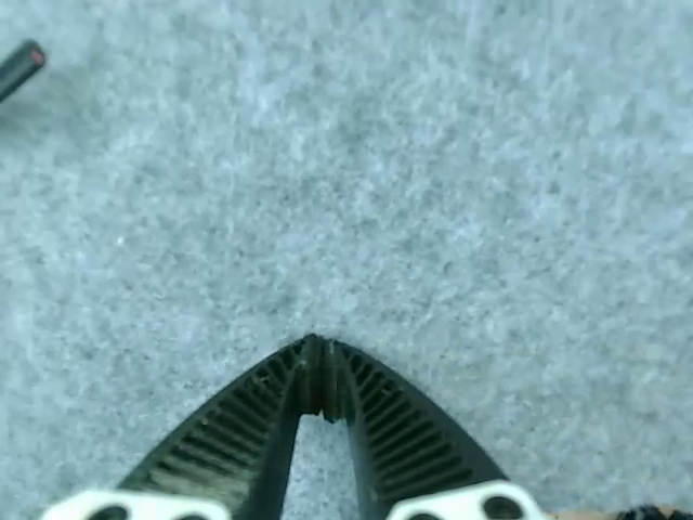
Compute the norm of the vector from the surface at 154,226 to the surface at 188,309. Measure in mm.
Roughly 20 mm in a straight line.

From where this photo was taken, how far away is the surface at 157,78 in mm?
That's 95 mm.

Quick check: how far is the surface at 43,273 from the surface at 478,236 in mm?
~98 mm

Does the surface at 43,273 sit beyond the 300 mm mark from the camera? (yes/no)
no

How far does the surface at 478,236 lie from the point of view of this shot in mm?
106 mm or so.

Camera-to-surface at 154,226 range in mm?
Depth: 105 mm.

I'd like the distance from the camera to the surface at 352,72. Measure in mm.
Somewhere near 95 mm.

What's the depth to the surface at 214,26 in mm?
91 mm.

